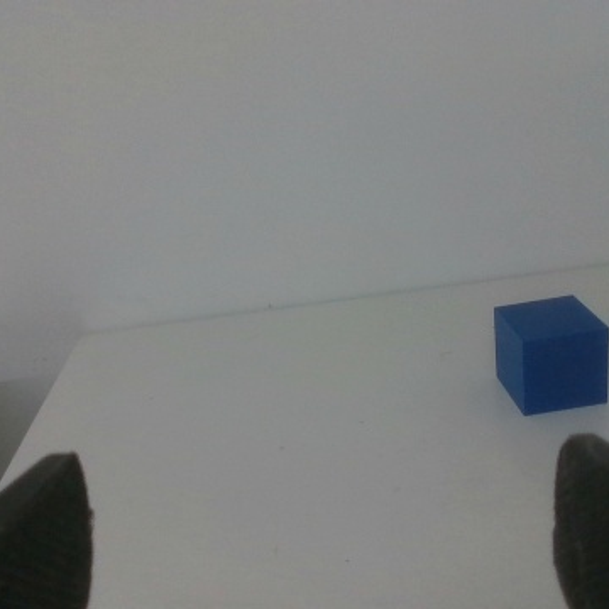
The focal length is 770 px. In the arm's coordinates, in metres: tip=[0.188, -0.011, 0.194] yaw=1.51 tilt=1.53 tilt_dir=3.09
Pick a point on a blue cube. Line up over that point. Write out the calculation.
Blue cube: pixel (550, 332)
Spot straight below the gripper: below the picture
Gap right in the picture ≈ 0.119 m
Gap up in the picture ≈ 0.288 m
Picture right, in the arm's axes = (cos(yaw), sin(yaw)) = (cos(1.51), sin(1.51)) = (0.061, 0.998)
Picture up, in the arm's axes = (-sin(yaw), cos(yaw)) = (-0.998, 0.061)
Move = gap right × picture right + gap up × picture up = 0.119 × (0.061, 0.998) + 0.288 × (-0.998, 0.061) = (-0.280, 0.136) m
New position = tip + move = (0.188, -0.011) + (-0.280, 0.136) = (-0.092, 0.125) m
Distance to move = √((-0.280)² + 0.136²) = 0.311 m
Lined up to begin with (within 0.02 m)? 0.311 ≥ 0.02, so no
